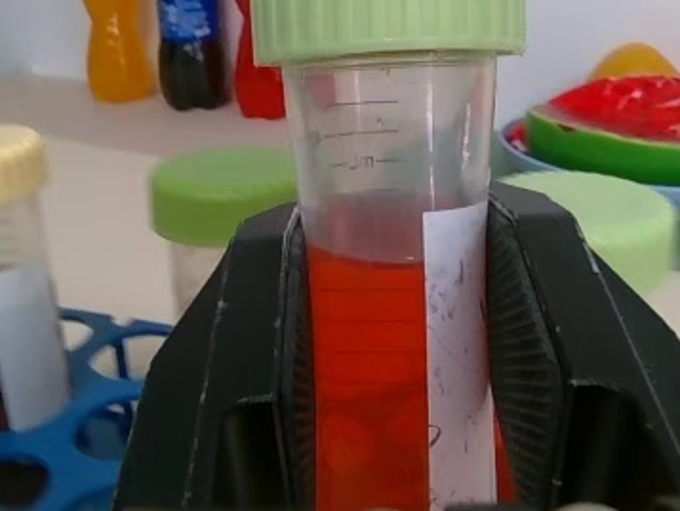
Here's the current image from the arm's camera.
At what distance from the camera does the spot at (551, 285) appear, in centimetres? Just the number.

7.6

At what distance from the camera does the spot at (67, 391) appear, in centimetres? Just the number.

20.6

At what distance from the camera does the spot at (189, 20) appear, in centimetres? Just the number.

69.8

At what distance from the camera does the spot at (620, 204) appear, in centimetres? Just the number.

12.4

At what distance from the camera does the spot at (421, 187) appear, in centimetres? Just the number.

8.5

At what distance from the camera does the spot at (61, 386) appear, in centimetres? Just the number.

20.4

